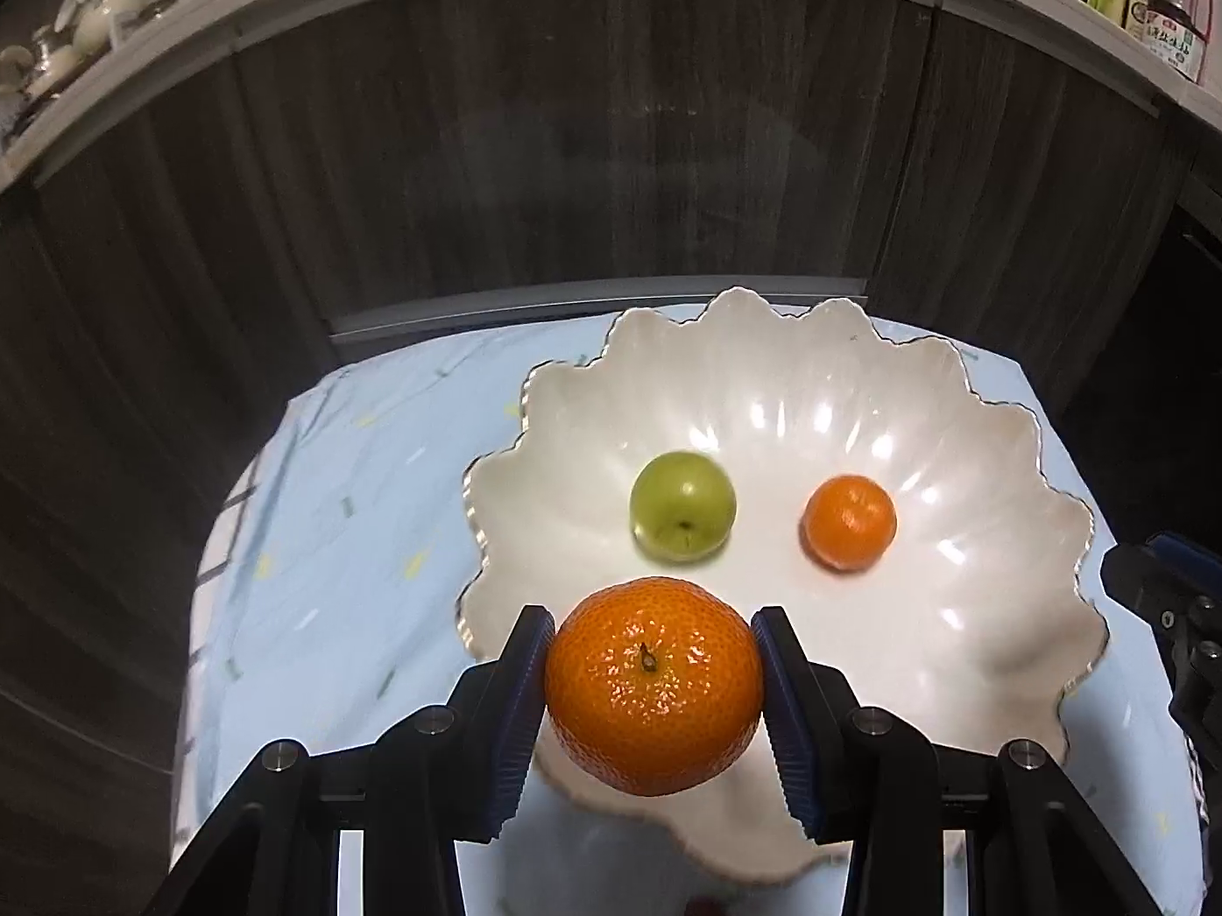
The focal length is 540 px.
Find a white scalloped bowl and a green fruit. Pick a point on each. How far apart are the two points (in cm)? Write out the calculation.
White scalloped bowl: pixel (966, 632), depth: about 22.8 cm
Green fruit: pixel (684, 498), depth: about 23.0 cm
Gap across the image: about 15.7 cm
Depth gap = 23.0 - 22.8 = 0.2 cm
Straight-line distance = sqrt(gap across the image^2 + depth gap^2) = sqrt(15.7^2 + 0.2^2) = 15.7 cm
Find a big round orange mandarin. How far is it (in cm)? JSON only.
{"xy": [655, 688], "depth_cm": 9.1}
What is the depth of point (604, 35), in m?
0.305
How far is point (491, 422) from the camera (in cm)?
31.6
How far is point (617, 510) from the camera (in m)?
0.266
